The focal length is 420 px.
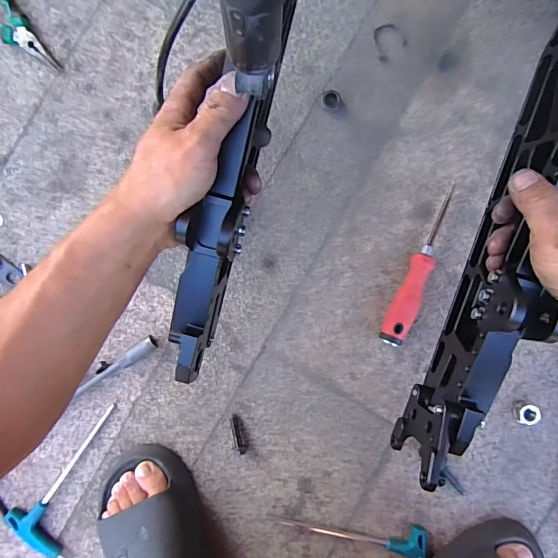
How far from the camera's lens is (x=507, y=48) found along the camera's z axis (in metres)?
0.532

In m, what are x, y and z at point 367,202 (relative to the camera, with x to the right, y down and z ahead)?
(0.110, -0.095, 0.528)

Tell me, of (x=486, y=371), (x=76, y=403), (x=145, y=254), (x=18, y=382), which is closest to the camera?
(x=18, y=382)

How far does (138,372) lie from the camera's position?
509 mm

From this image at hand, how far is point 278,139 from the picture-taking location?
530 mm

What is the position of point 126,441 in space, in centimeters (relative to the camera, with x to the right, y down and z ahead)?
(-19.0, 20.2, 50.2)

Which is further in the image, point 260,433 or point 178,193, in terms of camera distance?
point 260,433

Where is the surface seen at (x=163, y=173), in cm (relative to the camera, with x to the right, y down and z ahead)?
(-7.1, -6.4, 25.6)

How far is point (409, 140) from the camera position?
1.731 feet

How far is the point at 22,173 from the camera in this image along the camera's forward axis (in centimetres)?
52.1

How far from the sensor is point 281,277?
1.699 ft

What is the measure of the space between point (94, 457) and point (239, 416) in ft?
0.611

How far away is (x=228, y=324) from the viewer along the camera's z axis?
0.515 m

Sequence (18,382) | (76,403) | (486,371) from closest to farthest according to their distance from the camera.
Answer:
(18,382) → (486,371) → (76,403)

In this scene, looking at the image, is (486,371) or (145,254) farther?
(486,371)

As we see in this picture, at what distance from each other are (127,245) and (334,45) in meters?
0.417

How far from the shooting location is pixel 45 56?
0.521m

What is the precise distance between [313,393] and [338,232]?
20.3 centimetres

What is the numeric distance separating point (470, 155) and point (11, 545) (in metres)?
0.743

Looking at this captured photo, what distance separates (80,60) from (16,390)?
1.513ft

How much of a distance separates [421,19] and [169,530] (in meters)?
0.673

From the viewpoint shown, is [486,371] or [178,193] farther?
[486,371]

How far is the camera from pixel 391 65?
0.531 m
